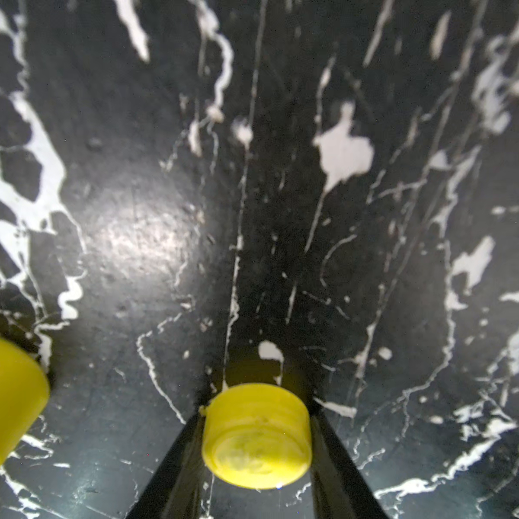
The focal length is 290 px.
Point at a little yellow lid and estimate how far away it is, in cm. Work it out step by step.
Location: (258, 435)
Endpoints: (203, 436), (310, 436)
Apparent span = 310 - 203 = 107 px
Real span: about 3.0 cm
Distance = focal length * real span / apparent span = 290 * 3.0 / 107 = 8.1 cm
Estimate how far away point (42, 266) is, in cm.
7.2
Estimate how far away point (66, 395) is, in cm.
9.3
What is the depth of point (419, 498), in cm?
11.2
